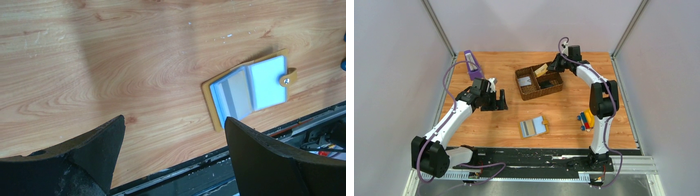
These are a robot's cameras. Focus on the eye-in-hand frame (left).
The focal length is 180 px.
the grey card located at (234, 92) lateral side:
right
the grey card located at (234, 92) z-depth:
29.9 centimetres
